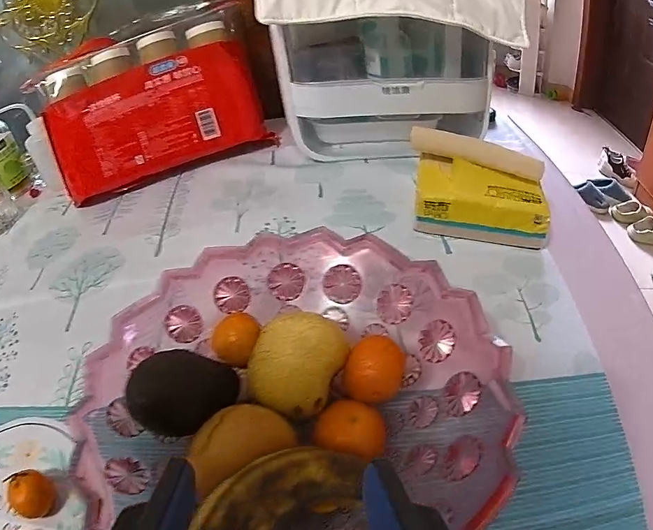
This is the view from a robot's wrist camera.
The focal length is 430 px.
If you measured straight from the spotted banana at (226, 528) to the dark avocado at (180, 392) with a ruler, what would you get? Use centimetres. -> They're about 10.3 centimetres apart.
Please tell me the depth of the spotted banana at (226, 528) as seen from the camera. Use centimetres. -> It's about 15.0 centimetres away.
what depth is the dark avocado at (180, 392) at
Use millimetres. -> Around 235 millimetres.
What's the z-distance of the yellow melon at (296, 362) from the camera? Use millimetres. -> Around 249 millimetres.
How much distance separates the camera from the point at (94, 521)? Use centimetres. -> Close to 17.3 centimetres.
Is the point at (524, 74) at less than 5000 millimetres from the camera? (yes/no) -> yes
